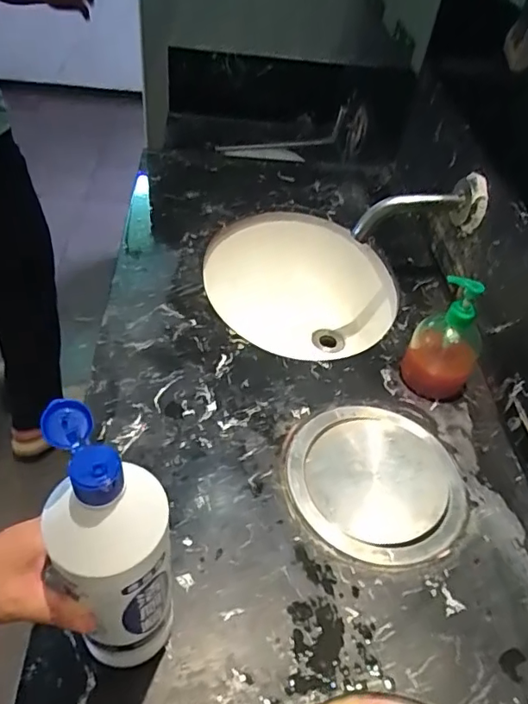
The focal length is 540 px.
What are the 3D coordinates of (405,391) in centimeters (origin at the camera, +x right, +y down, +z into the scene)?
(18.8, 5.2, 71.0)

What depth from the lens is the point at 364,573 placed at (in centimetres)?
53.7

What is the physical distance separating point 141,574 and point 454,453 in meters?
0.44

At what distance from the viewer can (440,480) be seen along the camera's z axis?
61.4 centimetres

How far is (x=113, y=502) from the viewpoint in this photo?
298mm

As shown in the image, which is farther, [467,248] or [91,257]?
[91,257]

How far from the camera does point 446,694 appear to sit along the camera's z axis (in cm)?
46.9

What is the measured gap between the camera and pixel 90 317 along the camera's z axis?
1855 mm

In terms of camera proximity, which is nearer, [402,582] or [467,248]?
[402,582]

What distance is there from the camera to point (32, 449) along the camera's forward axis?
137.7cm

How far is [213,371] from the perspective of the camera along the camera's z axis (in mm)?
698

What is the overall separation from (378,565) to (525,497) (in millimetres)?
202

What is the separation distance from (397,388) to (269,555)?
0.29 m

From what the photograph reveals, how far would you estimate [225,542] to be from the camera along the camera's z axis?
54.3 centimetres

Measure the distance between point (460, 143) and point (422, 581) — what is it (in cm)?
69.6

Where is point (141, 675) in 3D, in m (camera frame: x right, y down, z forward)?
(-0.105, 0.275, 0.456)

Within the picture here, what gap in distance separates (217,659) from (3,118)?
100.3 centimetres

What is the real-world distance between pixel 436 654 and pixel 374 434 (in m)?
0.24

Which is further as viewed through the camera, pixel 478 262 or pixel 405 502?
pixel 478 262

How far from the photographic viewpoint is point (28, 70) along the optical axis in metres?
2.44

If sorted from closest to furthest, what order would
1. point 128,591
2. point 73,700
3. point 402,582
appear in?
point 128,591, point 73,700, point 402,582

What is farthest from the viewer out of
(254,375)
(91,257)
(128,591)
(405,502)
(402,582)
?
(91,257)

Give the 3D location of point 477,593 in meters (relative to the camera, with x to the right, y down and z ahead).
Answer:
(0.213, 0.241, 0.534)
